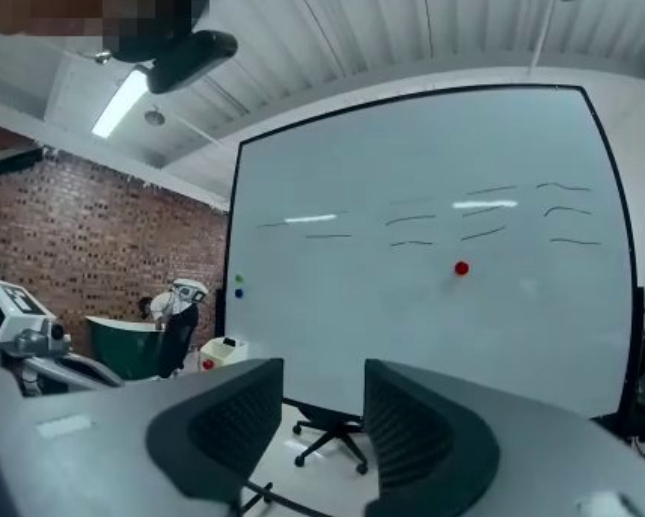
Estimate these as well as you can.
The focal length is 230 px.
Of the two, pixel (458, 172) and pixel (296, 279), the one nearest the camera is pixel (458, 172).
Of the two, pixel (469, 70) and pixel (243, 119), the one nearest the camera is pixel (469, 70).
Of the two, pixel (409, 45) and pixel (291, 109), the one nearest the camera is pixel (409, 45).
